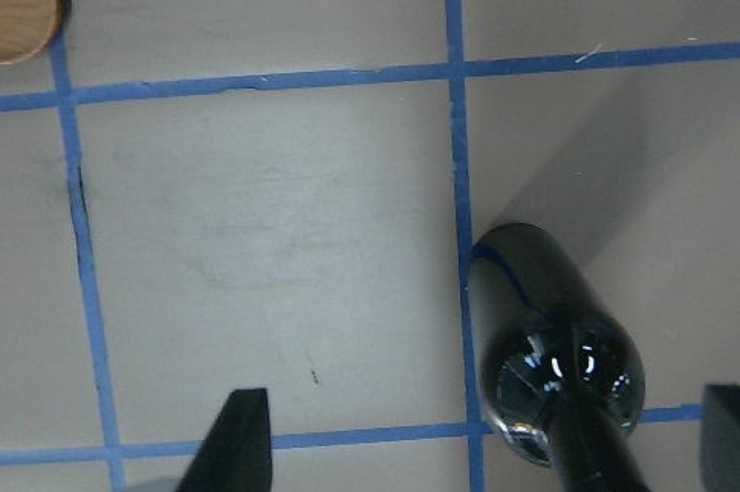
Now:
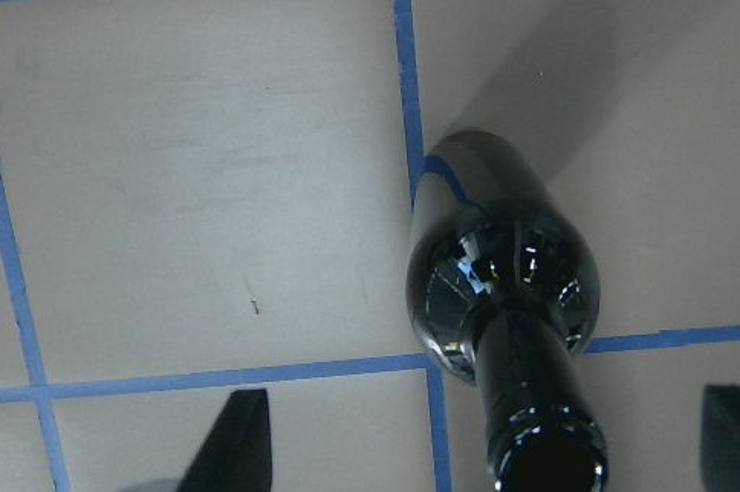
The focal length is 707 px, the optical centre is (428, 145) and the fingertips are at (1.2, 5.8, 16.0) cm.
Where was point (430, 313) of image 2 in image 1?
[501, 399]
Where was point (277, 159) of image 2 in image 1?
[341, 244]
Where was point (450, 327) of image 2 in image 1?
[521, 413]
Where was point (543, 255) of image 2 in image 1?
[598, 353]
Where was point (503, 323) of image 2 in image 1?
[574, 418]
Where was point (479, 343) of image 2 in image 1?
[551, 431]
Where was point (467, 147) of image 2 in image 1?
[518, 243]
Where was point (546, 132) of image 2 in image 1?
[584, 225]
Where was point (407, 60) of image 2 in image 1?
[460, 159]
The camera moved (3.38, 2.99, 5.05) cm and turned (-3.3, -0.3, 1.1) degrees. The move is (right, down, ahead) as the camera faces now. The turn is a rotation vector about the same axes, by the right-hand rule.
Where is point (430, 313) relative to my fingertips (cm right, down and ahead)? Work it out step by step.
Match in image 1: (501, 399)
Lens distortion: small
Without the rotation = (501, 399) rotated by (3.3, 0.3, -1.1) degrees = (508, 353)
Disparity in x = 508 - 430 = 78 px
Pixels from centre = 508 - 428 = 80 px
Depth = (focal length * move right - pixels from centre * move ahead) / disparity = (707 * 3.38 - 80 * 5.05) / 78 = (2389.66 - 404) / 78 = 1985.66 / 78 = 25.5 cm
Right of the camera = (x - centre x) * depth / focal length = (430 - 428) * 25.5 / 707 = 0.1 cm
Down from the camera = (y - centre y) * depth / focal length = (313 - 145) * 25.5 / 707 = 6.1 cm
From the fingertips = (right, down, depth) - fingertips = (0.1, 6.1, 25.5) - (1.2, 5.8, 16.0) = (-1.1, 0.3, 9.5) cm
Between the fingers? no
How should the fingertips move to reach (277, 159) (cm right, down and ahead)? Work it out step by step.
Match in image 1: (341, 244)
Lens distortion: small
Without the rotation = (341, 244) rotated by (3.3, 0.3, -1.1) degrees = (347, 204)
Disparity in x = 347 - 277 = 70 px
Pixels from centre = 347 - 428 = -81 px
Depth = (focal length * move right - pixels from centre * move ahead) / disparity = (707 * 3.38 - (-81) * 5.05) / 70 = (2389.66 - (-409.05)) / 70 = 2798.71 / 70 = 40.0 cm
Right of the camera = (x - centre x) * depth / focal length = (277 - 428) * 40.0 / 707 = -8.5 cm
Down from the camera = (y - centre y) * depth / focal length = (159 - 145) * 40.0 / 707 = 0.8 cm
From the fingertips = (right, down, depth) - fingertips = (-8.5, 0.8, 40.0) - (1.2, 5.8, 16.0) = (-9.7, -5.0, 24.0) cm
Between the fingers? no
